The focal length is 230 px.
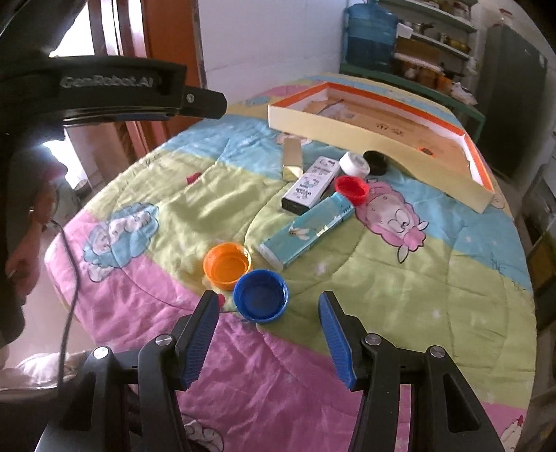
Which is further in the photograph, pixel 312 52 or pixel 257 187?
pixel 312 52

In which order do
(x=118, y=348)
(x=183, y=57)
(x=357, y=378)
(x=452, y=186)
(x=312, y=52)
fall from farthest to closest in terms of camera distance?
(x=312, y=52) → (x=183, y=57) → (x=452, y=186) → (x=118, y=348) → (x=357, y=378)

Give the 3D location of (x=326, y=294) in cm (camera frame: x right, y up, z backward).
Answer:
(2.5, -3.5, -11.1)

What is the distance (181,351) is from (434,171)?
10.42 inches

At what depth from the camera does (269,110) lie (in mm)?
263

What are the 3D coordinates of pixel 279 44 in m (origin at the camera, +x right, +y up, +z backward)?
(0.007, 0.434, -0.412)

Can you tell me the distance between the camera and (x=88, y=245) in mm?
151

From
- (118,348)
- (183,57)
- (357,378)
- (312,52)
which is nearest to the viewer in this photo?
(357,378)

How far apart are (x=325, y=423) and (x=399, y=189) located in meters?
0.206

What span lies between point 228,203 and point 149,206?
0.076m

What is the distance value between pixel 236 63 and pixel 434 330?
0.463 metres

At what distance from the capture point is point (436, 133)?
323 mm

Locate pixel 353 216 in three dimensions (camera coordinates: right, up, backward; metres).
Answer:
(0.061, 0.008, -0.176)

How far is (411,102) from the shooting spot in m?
0.485

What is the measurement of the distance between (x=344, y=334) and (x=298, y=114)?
0.798 feet

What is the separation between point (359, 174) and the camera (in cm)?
19.9

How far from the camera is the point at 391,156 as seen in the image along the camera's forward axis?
22.0 cm

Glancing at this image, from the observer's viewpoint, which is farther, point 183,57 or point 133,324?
point 183,57

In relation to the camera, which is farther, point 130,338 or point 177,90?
point 130,338

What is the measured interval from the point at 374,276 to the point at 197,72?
355 mm

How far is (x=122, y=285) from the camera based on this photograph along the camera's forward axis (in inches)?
5.12

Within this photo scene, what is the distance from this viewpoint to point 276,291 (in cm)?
12.5

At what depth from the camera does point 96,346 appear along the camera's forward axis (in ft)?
0.320
